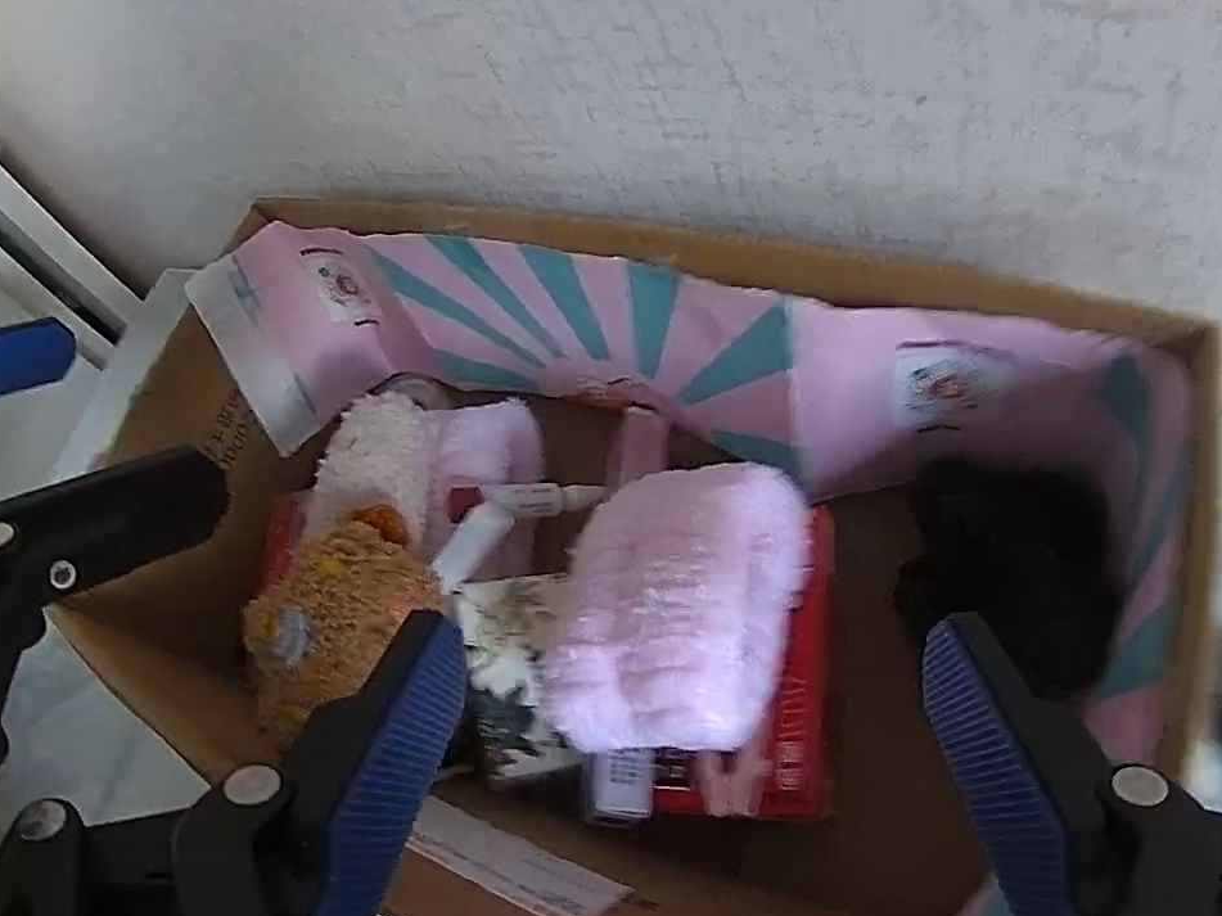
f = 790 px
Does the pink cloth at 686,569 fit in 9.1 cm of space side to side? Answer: Yes.
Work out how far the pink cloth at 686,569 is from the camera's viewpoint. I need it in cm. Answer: 16.7 cm.
